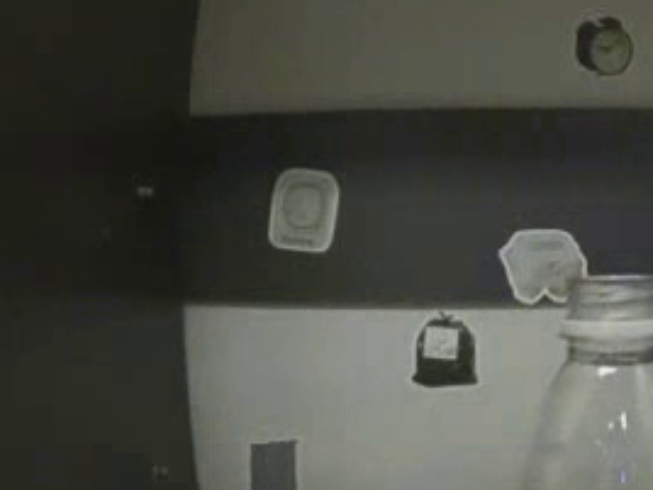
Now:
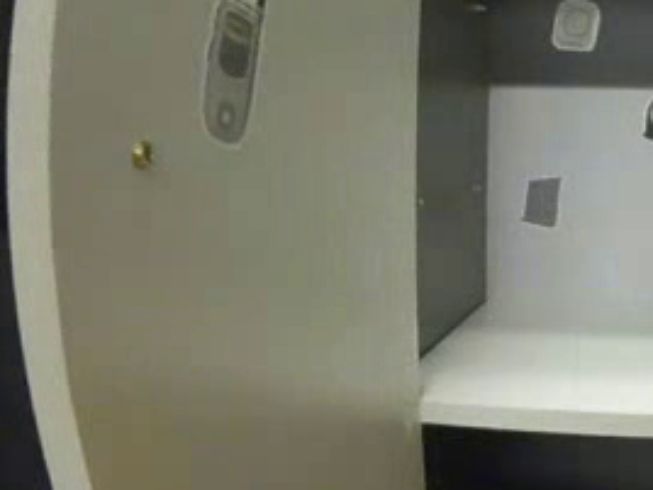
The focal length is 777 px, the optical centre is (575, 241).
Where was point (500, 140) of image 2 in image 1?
[206, 386]
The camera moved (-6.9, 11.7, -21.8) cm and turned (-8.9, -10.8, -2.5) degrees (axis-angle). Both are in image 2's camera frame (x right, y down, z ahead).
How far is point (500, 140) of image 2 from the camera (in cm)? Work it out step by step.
Same point in image 1: (206, 386)
Lens distortion: too large to triangulate
Depth ~ 65.8 cm
